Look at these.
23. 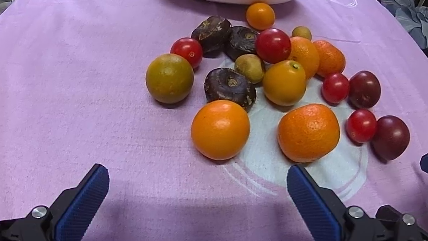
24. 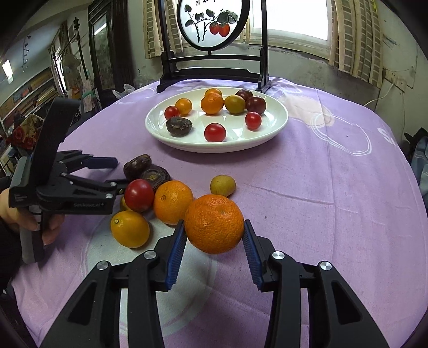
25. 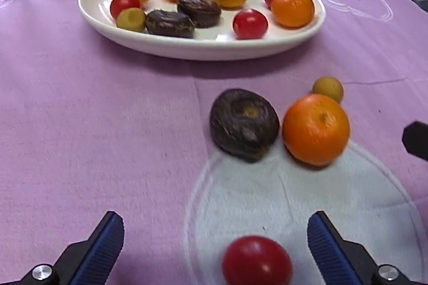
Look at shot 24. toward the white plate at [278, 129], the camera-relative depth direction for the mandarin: farther
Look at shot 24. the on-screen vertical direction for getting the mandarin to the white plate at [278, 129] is up
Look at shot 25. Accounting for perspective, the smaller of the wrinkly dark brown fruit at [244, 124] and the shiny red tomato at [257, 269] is the shiny red tomato.
